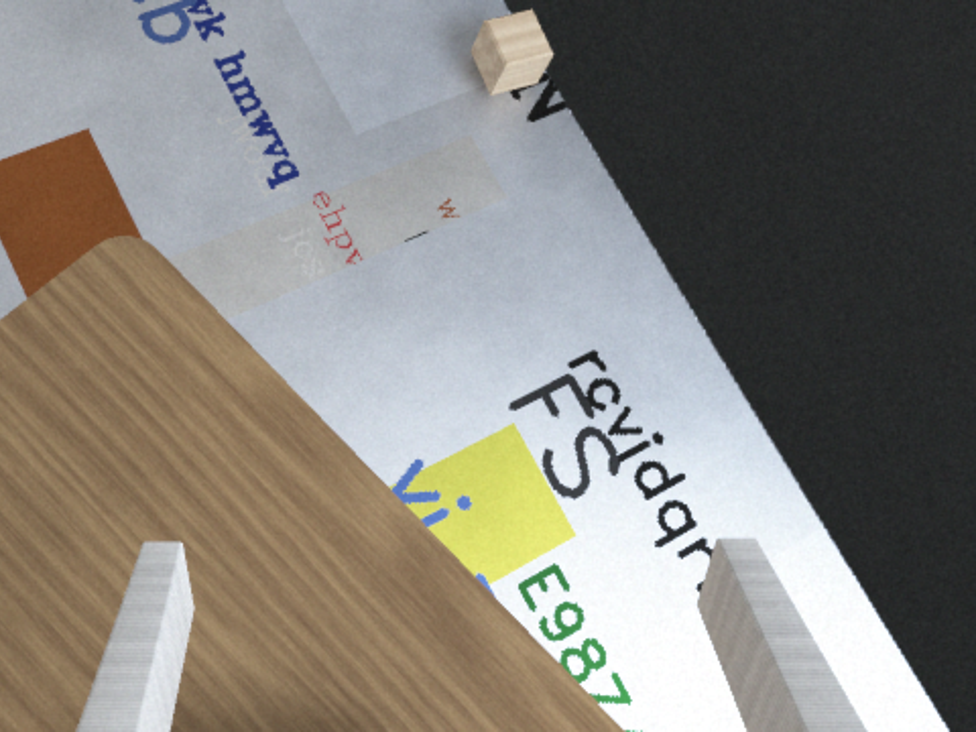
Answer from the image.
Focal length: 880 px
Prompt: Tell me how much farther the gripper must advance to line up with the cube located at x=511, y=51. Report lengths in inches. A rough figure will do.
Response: 8

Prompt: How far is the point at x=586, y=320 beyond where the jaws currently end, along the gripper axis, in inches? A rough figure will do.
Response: 6

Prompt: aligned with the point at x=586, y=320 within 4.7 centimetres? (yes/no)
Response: No.

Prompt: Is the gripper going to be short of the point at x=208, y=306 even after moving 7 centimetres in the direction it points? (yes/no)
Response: Yes.

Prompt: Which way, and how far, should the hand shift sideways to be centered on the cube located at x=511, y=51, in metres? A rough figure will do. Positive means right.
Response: 0.04

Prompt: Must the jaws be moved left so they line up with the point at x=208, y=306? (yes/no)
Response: Yes.

